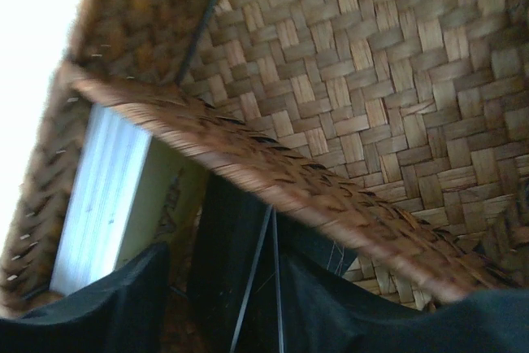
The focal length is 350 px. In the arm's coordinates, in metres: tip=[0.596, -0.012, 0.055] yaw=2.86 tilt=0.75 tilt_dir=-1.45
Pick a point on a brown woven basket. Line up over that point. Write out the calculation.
Brown woven basket: at (380, 81)
Where the gripper would land: (227, 258)
Gap right in the picture ≈ 0.063 m
Gap up in the picture ≈ 0.074 m
Picture right, in the arm's axes = (cos(yaw), sin(yaw)) = (cos(2.86), sin(2.86)) = (-0.961, 0.278)
Picture up, in the arm's axes = (-sin(yaw), cos(yaw)) = (-0.278, -0.961)
Move = gap right * picture right + gap up * picture up = 0.063 * (-0.961, 0.278) + 0.074 * (-0.278, -0.961) = (-0.081, -0.054) m
Target = tip + move = (0.596, -0.012) + (-0.081, -0.054) = (0.515, -0.066) m
Length of the move = sqrt((-0.081)^2 + (-0.054)^2) = 0.097 m
Already lined up (within 0.02 m)? 0.097 >= 0.02, so no
